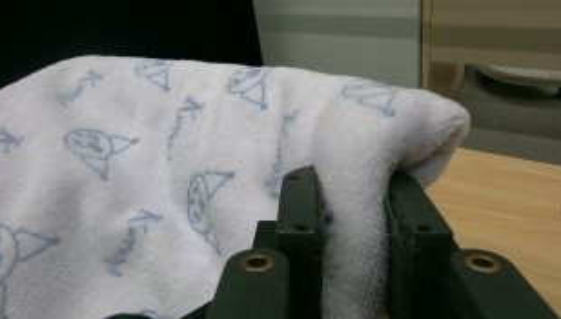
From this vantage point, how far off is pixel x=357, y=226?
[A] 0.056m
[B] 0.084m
B
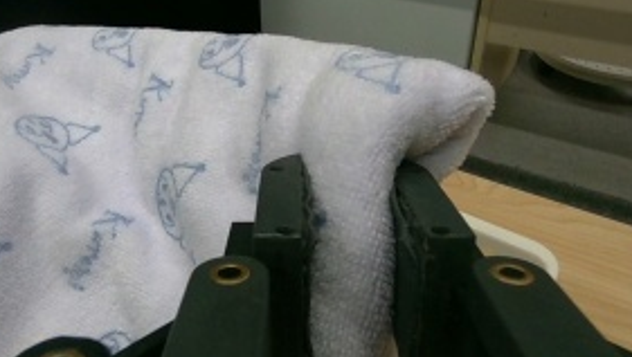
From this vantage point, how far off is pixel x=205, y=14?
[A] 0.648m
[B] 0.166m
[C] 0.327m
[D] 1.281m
D
